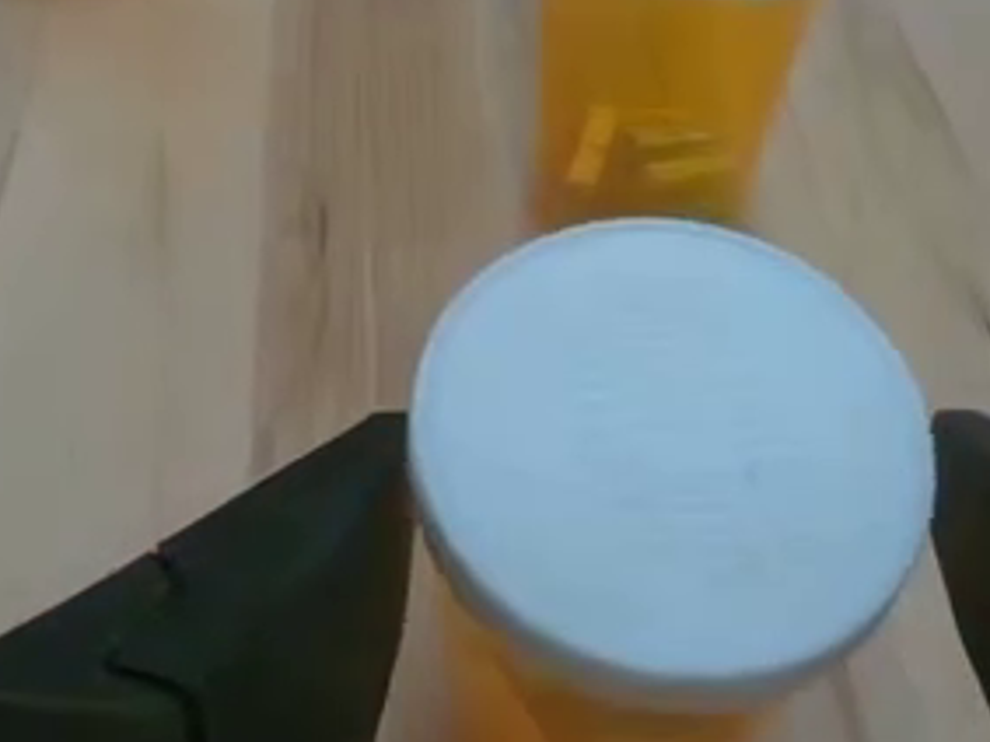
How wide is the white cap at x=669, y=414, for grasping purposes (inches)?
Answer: 1.8 inches
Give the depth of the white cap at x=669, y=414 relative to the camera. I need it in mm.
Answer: 98 millimetres
